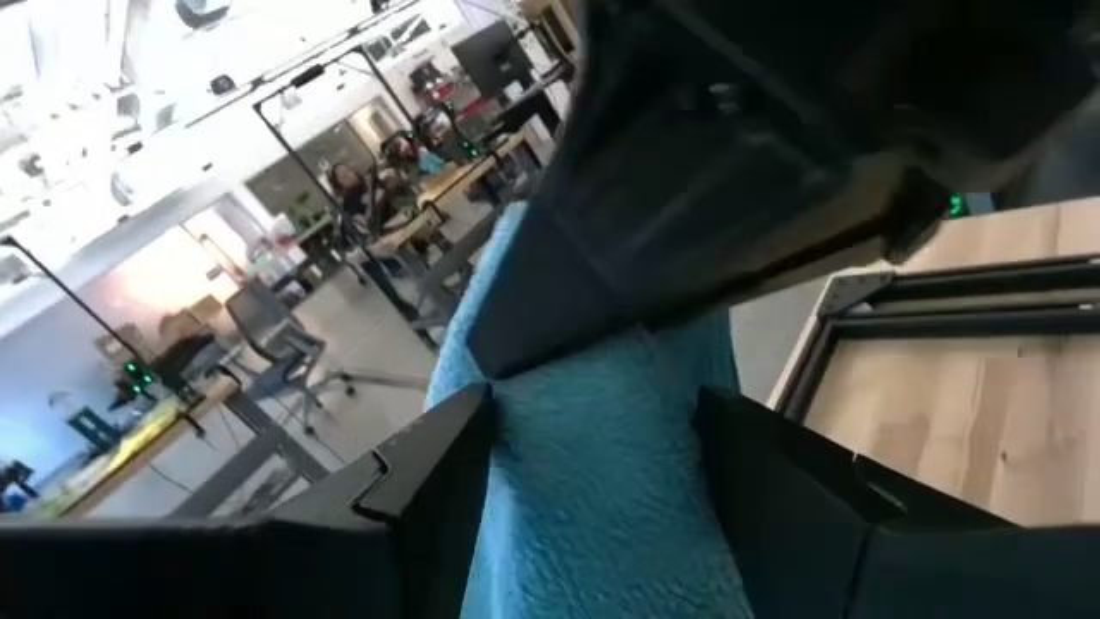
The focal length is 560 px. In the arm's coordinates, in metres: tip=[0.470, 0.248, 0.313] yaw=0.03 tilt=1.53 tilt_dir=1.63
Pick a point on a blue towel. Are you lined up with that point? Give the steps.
Blue towel: at (600, 465)
Spot straight below the gripper: (605, 411)
Gap right in the image ≈ -0.003 m
Gap up in the image ≈ -0.017 m
Image right, in the arm's axes = (cos(yaw), sin(yaw)) = (cos(0.03), sin(0.03)) = (1.000, 0.030)
Image up, in the arm's axes = (-sin(yaw), cos(yaw)) = (-0.030, 1.000)
Move = gap right × image right + gap up × image up = -0.003 × (1.000, 0.030) + (-0.017) × (-0.030, 1.000) = (-0.002, -0.017) m
Target = tip + move = (0.470, 0.248) + (-0.002, -0.017) = (0.468, 0.231) m
Distance to move = √((-0.002)² + (-0.017)²) = 0.017 m
Lined up (within 0.02 m)? 0.017 < 0.02, so yes
